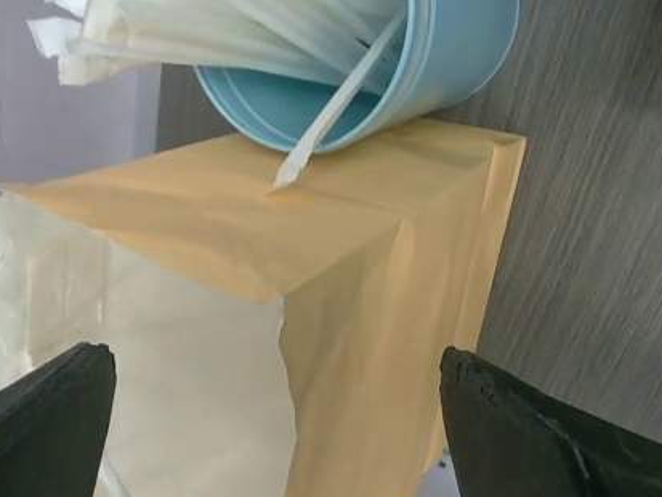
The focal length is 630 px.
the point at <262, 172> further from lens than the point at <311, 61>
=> Nope.
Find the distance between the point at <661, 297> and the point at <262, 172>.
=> 24.7 centimeters.
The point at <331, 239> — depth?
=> 18.6 centimeters.
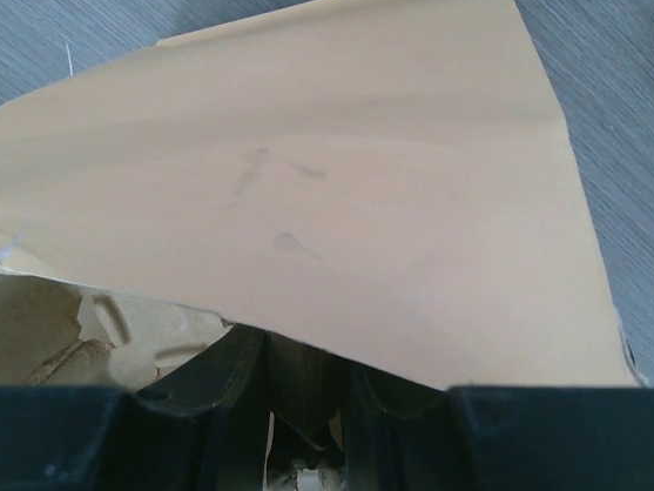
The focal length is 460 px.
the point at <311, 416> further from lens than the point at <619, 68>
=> Nope.
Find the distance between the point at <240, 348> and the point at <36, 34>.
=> 34.9 centimeters.
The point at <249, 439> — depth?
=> 8.6 centimeters.
